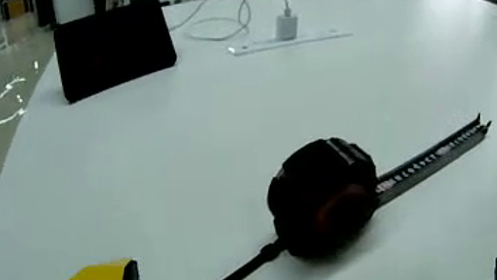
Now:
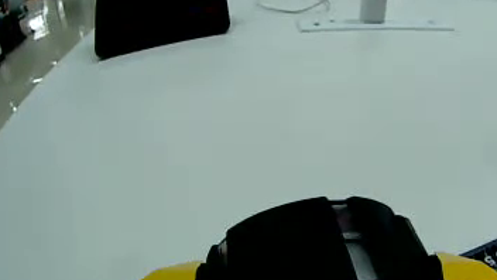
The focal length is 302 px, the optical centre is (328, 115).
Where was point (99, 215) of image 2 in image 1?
[147, 216]
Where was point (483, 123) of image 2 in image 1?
[387, 102]
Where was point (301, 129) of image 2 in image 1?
[267, 127]
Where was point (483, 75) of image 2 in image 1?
[382, 68]
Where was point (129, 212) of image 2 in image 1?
[172, 206]
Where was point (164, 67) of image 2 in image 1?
[136, 101]
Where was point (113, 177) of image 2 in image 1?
[144, 188]
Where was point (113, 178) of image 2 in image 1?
[145, 189]
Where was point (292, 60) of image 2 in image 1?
[238, 80]
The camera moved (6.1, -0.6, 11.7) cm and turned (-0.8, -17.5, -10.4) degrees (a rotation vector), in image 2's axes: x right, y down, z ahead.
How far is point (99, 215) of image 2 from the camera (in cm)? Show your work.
In image 1: (147, 216)
Lens distortion: too large to triangulate
Estimated depth ≈ 16.3 cm
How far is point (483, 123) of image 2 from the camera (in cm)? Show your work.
In image 1: (387, 102)
Lens distortion: too large to triangulate
Estimated depth ≈ 28.0 cm
